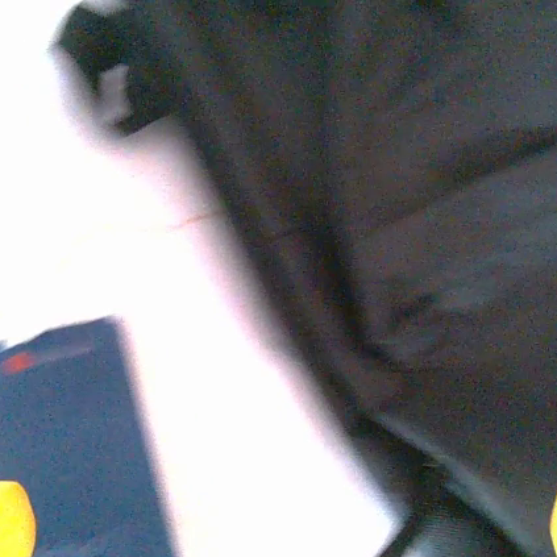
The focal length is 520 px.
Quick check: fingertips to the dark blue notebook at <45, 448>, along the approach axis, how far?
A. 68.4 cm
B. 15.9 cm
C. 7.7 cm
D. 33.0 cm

C

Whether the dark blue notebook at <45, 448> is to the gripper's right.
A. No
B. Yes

A

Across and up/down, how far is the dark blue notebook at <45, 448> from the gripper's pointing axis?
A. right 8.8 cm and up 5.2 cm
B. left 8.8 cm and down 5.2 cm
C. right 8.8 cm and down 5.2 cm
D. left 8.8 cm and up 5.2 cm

B

